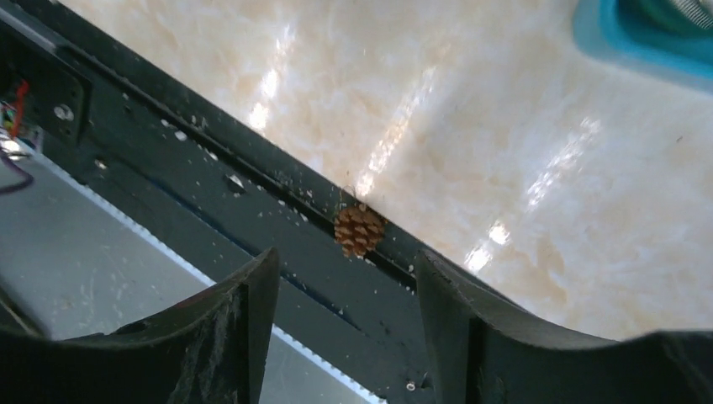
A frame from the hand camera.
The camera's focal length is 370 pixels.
Is the rail near (252, 210) to the gripper's left or to its right?
Options: right | left
left
